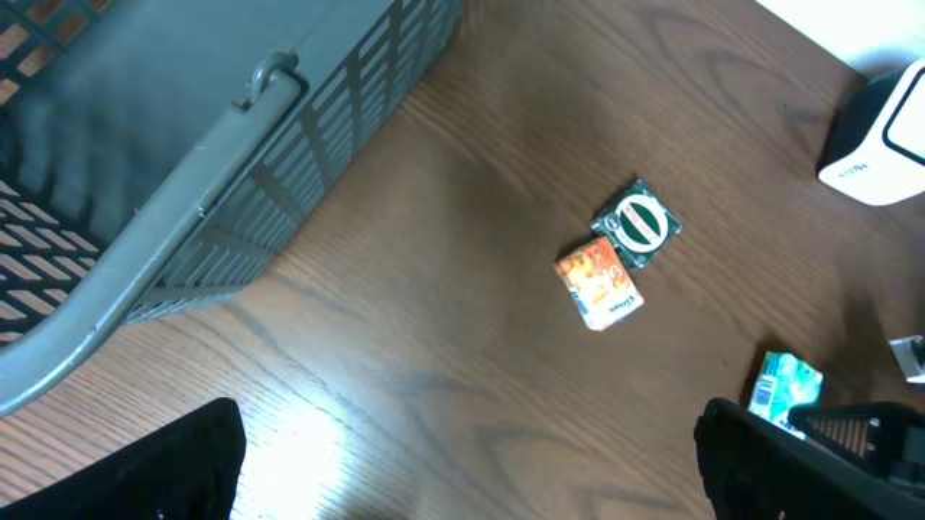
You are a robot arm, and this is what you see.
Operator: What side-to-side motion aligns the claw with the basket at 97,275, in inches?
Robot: 5.1 in to the left.
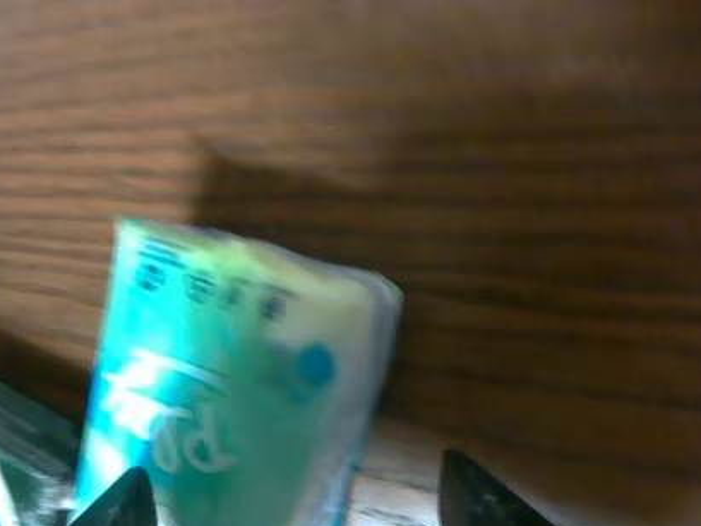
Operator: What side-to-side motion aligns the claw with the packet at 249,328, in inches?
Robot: 0.2 in to the left.
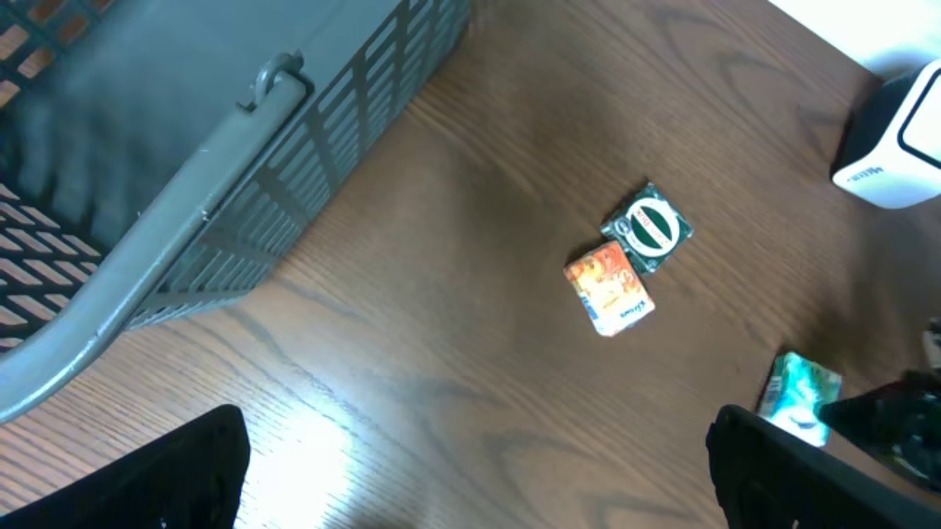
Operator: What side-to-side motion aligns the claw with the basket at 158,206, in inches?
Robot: 4.5 in to the left.
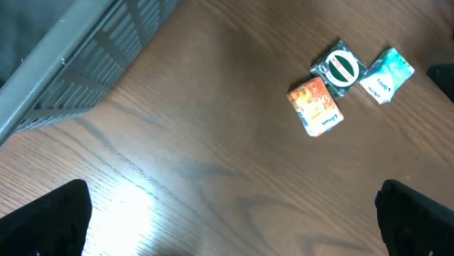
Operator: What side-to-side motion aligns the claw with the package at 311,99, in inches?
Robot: 4.6 in to the right.
